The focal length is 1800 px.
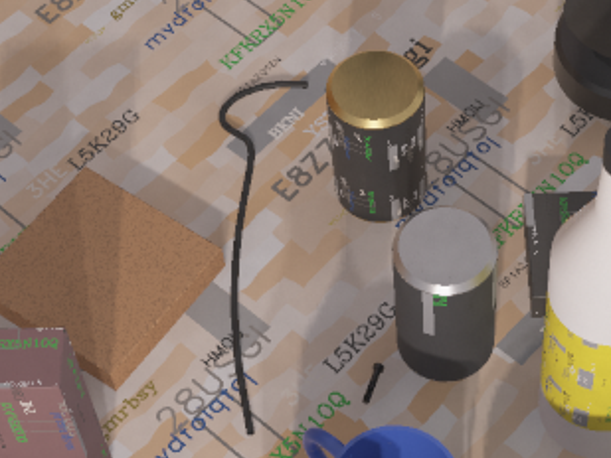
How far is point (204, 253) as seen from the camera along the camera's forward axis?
1244mm

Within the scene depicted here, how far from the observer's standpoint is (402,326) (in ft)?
3.840

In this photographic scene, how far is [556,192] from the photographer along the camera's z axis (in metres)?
1.248

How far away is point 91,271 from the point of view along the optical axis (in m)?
1.243

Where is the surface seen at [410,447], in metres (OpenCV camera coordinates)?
(0.065, 0.135, 1.113)

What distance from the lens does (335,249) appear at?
4.157 feet

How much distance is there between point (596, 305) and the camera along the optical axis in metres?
1.011

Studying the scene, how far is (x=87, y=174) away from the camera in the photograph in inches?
50.67

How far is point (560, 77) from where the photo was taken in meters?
1.317

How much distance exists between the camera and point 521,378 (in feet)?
3.944
